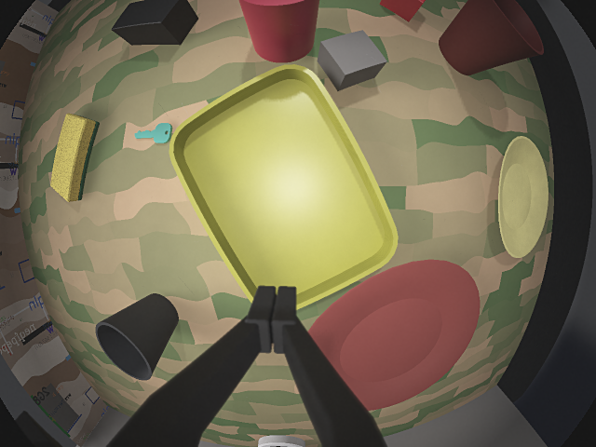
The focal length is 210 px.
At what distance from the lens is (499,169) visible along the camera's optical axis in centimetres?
17.4

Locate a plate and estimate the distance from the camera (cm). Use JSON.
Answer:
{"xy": [399, 330], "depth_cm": 20.1}

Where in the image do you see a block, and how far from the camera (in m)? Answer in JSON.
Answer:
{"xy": [350, 59], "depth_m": 0.128}

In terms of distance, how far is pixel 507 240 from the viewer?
0.173m

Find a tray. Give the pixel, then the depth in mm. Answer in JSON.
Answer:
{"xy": [284, 186], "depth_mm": 174}

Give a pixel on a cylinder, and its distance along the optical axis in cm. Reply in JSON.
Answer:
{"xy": [281, 27], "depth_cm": 10.5}

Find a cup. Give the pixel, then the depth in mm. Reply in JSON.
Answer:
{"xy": [142, 331], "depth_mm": 133}

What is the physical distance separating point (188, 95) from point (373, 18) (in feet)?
0.693

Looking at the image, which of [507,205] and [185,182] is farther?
[507,205]

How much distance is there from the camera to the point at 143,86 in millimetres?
155

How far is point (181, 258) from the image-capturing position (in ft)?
0.617

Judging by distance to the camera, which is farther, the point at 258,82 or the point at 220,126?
the point at 220,126

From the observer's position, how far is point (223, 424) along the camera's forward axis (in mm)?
244

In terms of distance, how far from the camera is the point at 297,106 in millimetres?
163

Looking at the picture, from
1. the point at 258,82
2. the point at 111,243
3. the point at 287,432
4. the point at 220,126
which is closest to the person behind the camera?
the point at 258,82

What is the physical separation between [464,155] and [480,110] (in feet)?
0.240

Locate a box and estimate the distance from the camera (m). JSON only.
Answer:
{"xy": [160, 32], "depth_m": 0.120}

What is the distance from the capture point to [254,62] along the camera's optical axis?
157 millimetres

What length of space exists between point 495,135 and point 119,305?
20.67 inches

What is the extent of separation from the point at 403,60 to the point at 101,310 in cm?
49.7

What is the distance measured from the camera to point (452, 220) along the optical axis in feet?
0.603

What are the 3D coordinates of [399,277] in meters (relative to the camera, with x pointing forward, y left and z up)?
(0.175, -0.091, -0.049)

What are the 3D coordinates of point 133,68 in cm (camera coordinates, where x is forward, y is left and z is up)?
(15.0, 19.1, 18.0)
